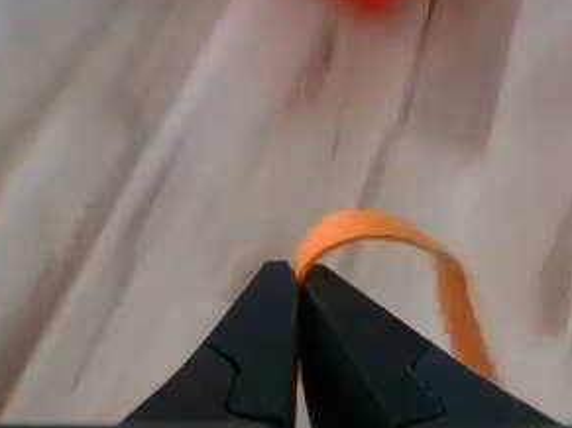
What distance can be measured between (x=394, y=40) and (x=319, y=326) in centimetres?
24.5

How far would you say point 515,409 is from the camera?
63 millimetres

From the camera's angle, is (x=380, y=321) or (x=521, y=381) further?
(x=521, y=381)

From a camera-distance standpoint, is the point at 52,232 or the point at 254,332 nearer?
the point at 254,332

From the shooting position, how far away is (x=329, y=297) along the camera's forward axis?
0.091 m

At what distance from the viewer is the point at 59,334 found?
223 mm

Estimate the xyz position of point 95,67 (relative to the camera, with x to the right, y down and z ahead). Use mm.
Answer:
(-86, -66, 277)

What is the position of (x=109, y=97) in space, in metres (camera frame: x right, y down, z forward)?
(-0.077, -0.051, 0.271)

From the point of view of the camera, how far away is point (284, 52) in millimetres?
293

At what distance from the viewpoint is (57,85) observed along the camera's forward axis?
0.270 metres

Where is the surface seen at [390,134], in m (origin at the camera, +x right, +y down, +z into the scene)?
(0.044, -0.035, 0.279)

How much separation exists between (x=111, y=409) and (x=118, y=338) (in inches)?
0.96

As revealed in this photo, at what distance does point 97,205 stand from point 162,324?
56 mm

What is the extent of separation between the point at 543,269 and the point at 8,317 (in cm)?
20.4

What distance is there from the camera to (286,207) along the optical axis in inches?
10.14

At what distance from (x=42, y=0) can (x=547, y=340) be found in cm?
26.3

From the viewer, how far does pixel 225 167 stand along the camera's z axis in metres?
0.262

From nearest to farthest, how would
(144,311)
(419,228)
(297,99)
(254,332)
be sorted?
(254,332) → (144,311) → (419,228) → (297,99)

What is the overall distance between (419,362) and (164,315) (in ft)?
0.561

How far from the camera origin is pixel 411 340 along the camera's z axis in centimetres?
7.8

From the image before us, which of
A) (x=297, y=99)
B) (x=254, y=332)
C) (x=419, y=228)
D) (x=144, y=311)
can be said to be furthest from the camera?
(x=297, y=99)

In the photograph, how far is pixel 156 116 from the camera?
26.9cm
